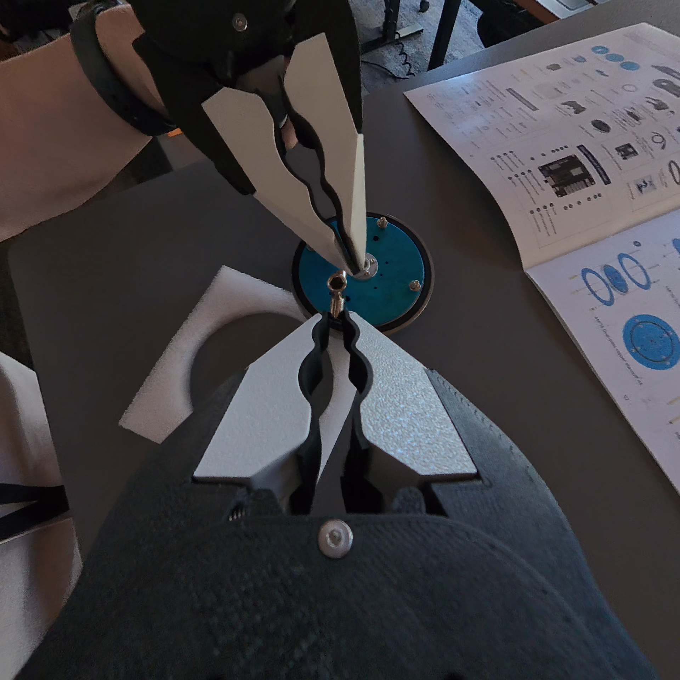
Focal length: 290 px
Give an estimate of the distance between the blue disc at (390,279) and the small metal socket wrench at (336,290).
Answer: 5.3 cm
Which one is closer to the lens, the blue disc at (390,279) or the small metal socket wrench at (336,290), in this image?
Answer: The small metal socket wrench
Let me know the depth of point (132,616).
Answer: 4.2 cm
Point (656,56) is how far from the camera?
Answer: 27.3 cm
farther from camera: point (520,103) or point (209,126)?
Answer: Point (520,103)
